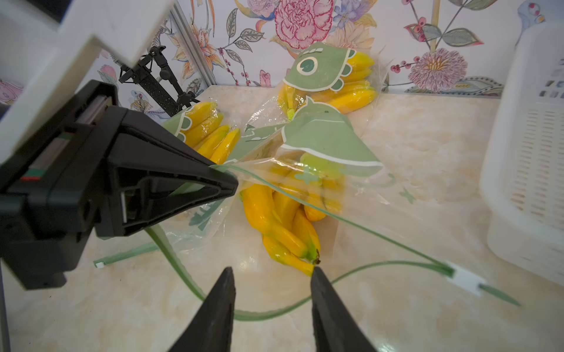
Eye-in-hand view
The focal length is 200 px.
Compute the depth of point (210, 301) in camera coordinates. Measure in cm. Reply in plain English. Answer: Point (210, 301) sits about 7.3 cm away.
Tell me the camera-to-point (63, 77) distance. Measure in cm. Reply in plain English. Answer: Maybe 7.0 cm.
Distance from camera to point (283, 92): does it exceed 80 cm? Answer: no
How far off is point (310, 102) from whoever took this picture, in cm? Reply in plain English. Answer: 39.9 cm or so.
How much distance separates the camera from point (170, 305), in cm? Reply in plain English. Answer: 27.5 cm.
